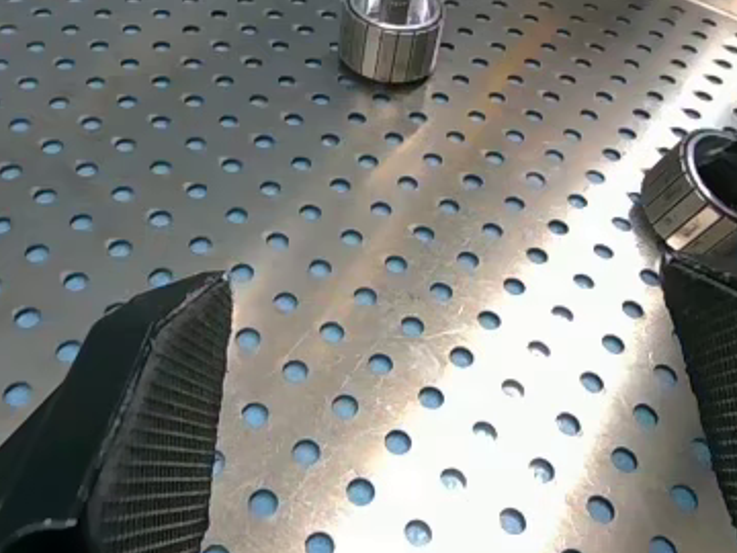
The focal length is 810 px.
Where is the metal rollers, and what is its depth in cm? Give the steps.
Pixel: (394, 29)
Edge pixels: (340, 23), (438, 42)
Apparent span = sqrt((438 - 340)**2 + (42 - 23)**2) = 100 px
Actual span ~ 3.4 cm
Depth = focal length * actual span / apparent span = 810 * 3.4 / 100 = 27.5 cm
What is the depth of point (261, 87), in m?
0.273
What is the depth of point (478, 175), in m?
0.252
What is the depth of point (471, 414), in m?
0.188
